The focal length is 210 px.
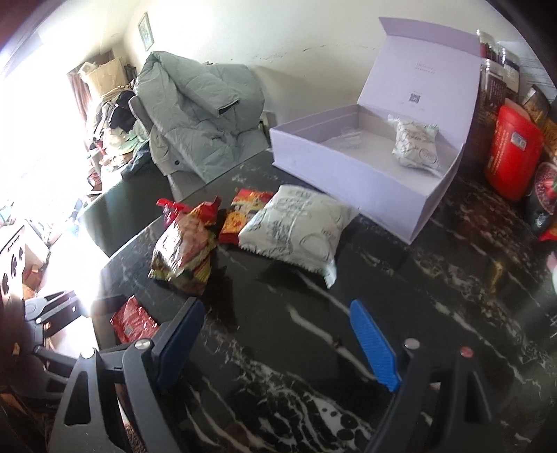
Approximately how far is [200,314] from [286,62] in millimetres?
848

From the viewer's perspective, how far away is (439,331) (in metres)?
0.125

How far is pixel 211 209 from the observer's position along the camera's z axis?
21.6 centimetres

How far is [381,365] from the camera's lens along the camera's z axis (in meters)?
0.072

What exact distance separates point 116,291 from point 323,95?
0.774 metres

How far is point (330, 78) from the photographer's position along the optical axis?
53.0 centimetres

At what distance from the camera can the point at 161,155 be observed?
645 millimetres

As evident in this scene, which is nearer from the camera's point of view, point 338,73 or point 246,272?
point 246,272

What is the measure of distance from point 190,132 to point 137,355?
2.358 feet

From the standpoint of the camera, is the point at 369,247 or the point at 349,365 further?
the point at 369,247

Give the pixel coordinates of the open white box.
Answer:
(366,167)

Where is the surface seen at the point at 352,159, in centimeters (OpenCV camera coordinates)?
(7.4, -8.0, 18.9)

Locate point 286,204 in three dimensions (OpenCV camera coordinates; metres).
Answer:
(0.008, -0.028, 0.163)

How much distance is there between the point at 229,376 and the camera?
134 mm

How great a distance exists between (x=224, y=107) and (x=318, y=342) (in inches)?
29.77

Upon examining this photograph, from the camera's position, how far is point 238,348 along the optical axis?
5.86 inches

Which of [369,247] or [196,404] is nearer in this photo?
[196,404]

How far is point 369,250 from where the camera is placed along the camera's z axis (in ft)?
0.624
